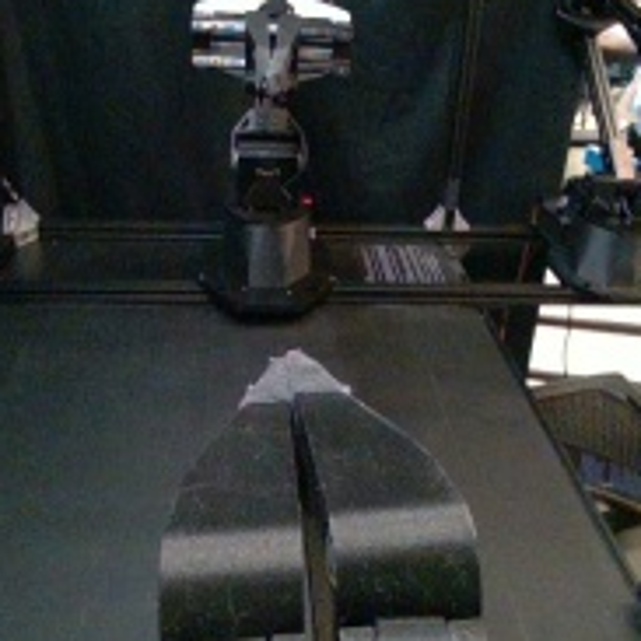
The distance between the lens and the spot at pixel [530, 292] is 87 centimetres.
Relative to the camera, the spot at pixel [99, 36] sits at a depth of 87 centimetres.
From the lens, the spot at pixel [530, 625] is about 48 centimetres away.
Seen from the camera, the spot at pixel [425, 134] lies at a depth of 98 centimetres.
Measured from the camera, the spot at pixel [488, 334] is 80 centimetres away.
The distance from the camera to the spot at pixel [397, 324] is 80 centimetres.
